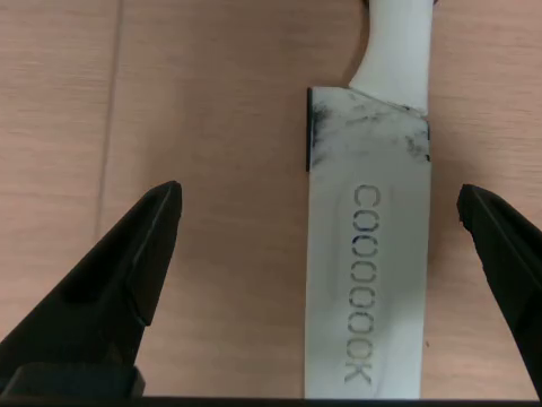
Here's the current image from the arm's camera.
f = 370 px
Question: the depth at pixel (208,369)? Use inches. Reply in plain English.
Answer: Pixel (208,369) lies at roughly 6.0 inches from the camera.

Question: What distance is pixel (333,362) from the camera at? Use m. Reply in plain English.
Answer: The distance from the camera to pixel (333,362) is 0.141 metres.

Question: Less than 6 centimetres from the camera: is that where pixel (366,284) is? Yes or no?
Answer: No

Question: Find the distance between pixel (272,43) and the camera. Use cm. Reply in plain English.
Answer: In this image, the depth of pixel (272,43) is roughly 15.9 centimetres.

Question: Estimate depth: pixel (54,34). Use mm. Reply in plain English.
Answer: From where the picture was taken, pixel (54,34) is about 168 millimetres away.

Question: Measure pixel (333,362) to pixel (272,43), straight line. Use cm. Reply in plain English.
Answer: The actual distance between pixel (333,362) and pixel (272,43) is close to 13.4 centimetres.

